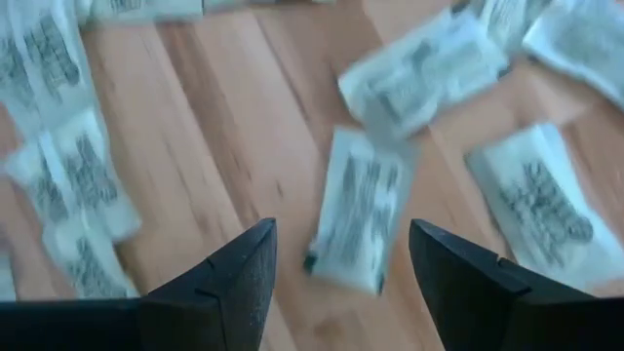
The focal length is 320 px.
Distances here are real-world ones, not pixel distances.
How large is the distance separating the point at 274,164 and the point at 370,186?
0.139 feet

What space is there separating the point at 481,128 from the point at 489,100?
0.038ft

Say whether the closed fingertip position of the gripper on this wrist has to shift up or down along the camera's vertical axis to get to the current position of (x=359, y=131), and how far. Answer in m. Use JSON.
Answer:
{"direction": "up", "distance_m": 0.037}

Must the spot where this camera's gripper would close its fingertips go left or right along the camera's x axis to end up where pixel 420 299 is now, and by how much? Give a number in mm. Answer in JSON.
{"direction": "right", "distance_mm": 30}

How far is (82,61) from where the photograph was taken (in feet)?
0.49

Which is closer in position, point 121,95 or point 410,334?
point 410,334

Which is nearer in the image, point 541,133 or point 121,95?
point 541,133

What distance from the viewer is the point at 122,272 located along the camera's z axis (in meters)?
0.14

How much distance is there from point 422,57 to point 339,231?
7.9 centimetres

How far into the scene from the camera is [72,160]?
5.81 inches

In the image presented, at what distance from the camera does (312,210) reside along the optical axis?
0.14 meters

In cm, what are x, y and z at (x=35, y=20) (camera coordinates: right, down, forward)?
(-13.9, -7.6, 15.5)

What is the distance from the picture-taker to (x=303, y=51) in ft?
0.46

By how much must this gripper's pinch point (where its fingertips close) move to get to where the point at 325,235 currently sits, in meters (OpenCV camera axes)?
(-0.008, 0.006, 0.023)

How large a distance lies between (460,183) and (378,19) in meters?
0.08

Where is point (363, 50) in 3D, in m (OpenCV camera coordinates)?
(0.019, -0.054, 0.135)

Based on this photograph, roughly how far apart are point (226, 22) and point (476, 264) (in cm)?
14.0

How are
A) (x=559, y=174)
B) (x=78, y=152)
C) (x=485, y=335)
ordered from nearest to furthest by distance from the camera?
(x=485, y=335) → (x=559, y=174) → (x=78, y=152)

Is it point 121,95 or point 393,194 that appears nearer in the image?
point 393,194

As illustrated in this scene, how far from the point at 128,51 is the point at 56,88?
0.04m

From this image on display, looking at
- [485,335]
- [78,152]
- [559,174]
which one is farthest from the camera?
[78,152]

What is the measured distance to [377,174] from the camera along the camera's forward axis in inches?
5.13

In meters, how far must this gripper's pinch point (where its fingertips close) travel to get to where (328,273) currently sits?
0.03

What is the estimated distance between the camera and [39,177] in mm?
150

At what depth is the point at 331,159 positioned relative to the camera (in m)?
0.13

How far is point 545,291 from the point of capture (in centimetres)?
6.0

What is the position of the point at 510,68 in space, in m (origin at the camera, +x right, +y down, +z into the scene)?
(0.077, -0.043, 0.126)
